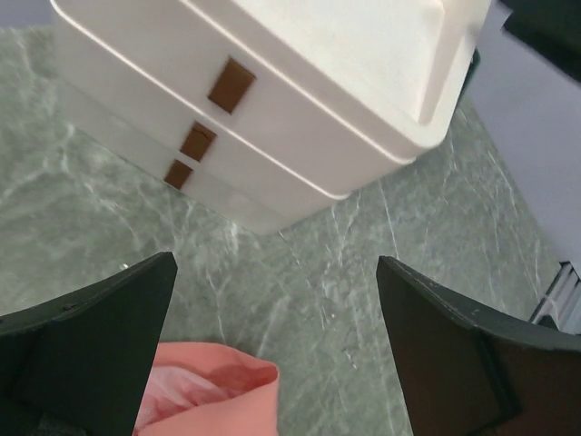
Between the spot at pixel (364, 396) and the spot at pixel (80, 139), the lens is nearest to the spot at pixel (80, 139).
Between the spot at pixel (344, 279) and the spot at pixel (93, 311), the lens is nearest to the spot at pixel (93, 311).
Between the spot at pixel (146, 208) and the spot at pixel (96, 381), the lens is nearest to the spot at pixel (96, 381).
